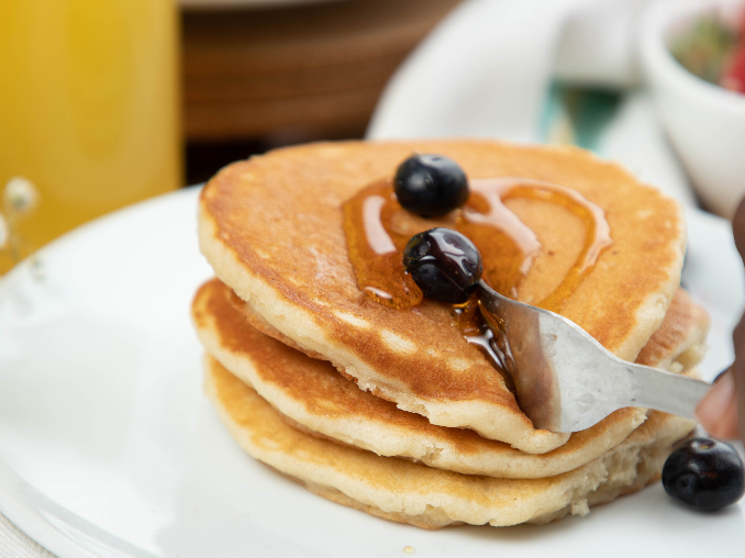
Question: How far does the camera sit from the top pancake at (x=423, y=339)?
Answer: ~279 millimeters

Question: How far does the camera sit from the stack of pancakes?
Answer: ~274 millimeters

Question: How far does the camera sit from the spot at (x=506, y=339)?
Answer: ~280 millimeters

